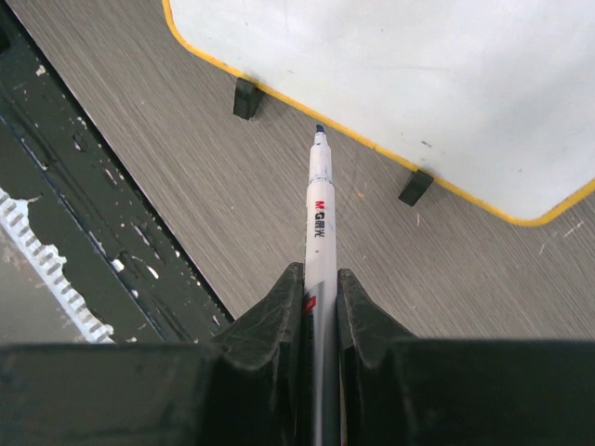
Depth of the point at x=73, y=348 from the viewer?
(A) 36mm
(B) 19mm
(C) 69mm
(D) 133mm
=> A
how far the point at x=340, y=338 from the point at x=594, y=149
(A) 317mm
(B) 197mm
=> B
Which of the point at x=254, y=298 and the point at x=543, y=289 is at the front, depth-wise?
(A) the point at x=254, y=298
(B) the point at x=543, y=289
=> B
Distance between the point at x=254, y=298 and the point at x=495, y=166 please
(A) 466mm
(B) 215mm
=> B
